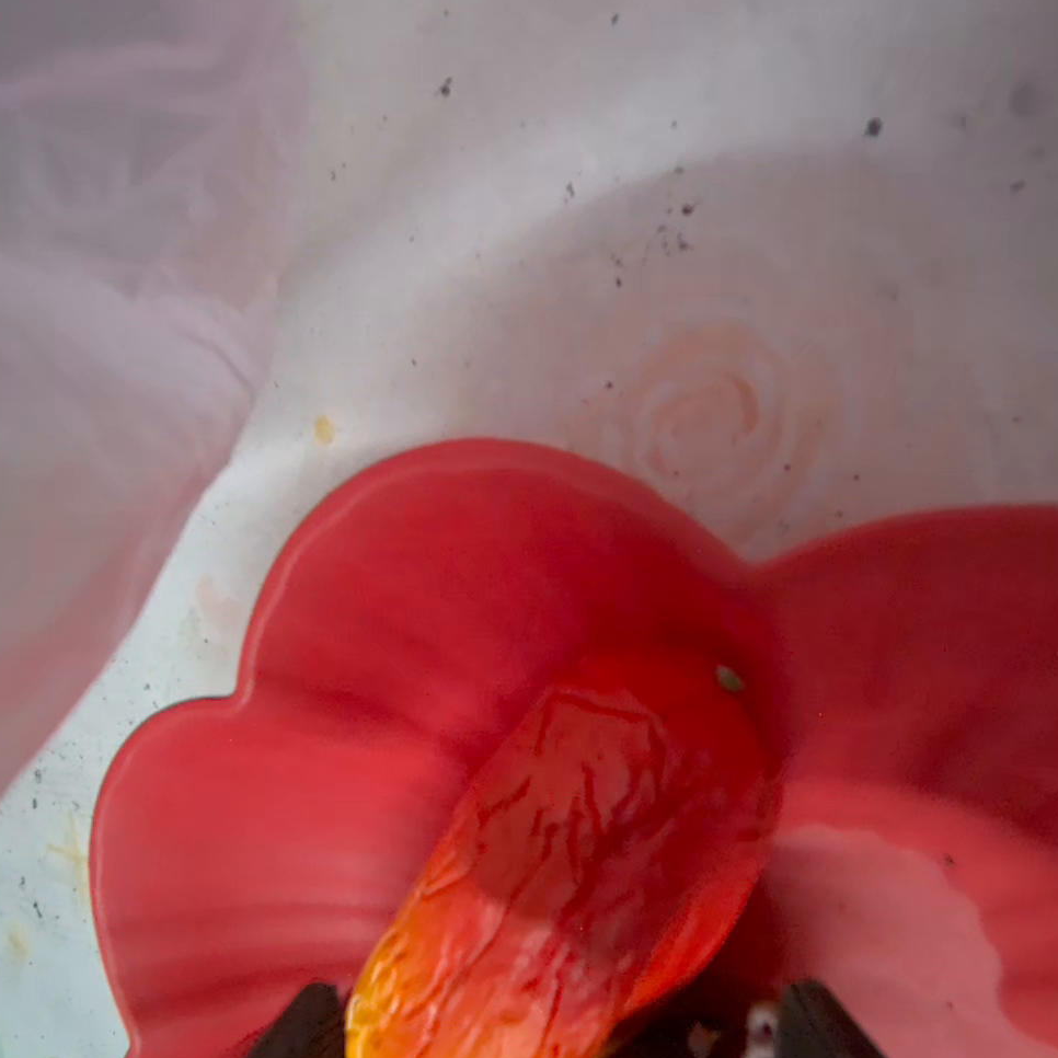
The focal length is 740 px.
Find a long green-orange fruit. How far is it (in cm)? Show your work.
Pixel: (576, 899)
Edges: (448, 827), (655, 1003)
Span in the image = √((655 - 448)² + (1003 - 827)²) = 272 px
True span ≈ 3.8 cm
Depth = focal length · true span / span in the image = 740 · 3.8 / 272 = 10.3 cm
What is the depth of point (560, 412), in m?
0.139
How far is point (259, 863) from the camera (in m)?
0.155
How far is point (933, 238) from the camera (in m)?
0.108
